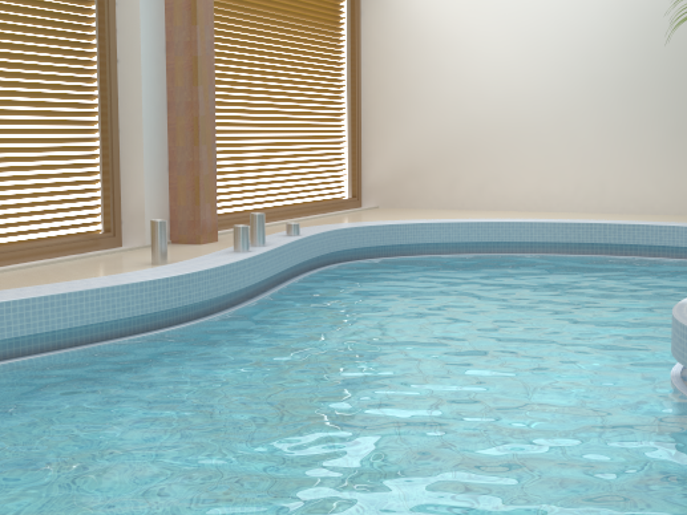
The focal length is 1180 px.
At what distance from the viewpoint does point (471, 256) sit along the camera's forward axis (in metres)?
11.5

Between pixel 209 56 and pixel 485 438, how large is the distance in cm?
625

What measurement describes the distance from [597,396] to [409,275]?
471cm

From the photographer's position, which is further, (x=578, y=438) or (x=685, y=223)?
(x=685, y=223)

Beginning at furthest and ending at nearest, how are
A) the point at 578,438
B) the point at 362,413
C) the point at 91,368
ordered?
the point at 91,368, the point at 362,413, the point at 578,438

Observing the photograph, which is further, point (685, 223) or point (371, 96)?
point (371, 96)

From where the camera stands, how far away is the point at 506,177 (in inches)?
559

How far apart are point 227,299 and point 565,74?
6.87 m

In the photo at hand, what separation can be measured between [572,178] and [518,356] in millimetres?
7808

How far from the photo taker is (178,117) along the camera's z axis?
401 inches

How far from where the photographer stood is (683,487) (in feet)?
13.2

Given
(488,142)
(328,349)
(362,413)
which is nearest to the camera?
(362,413)

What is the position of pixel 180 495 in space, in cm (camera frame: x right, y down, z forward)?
(-55, 81, 409)

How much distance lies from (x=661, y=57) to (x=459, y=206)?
3028 mm

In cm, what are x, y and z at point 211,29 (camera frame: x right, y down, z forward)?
(-111, -195, 1025)

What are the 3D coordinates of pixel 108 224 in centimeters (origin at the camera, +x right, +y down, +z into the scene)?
(-191, -27, 995)

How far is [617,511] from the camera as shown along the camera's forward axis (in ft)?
12.4

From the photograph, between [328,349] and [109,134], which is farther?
[109,134]

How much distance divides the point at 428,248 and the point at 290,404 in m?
6.41

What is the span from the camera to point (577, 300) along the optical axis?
8.50m

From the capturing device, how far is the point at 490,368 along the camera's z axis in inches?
241

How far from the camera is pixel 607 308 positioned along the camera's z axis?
26.6 ft

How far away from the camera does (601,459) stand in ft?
14.4
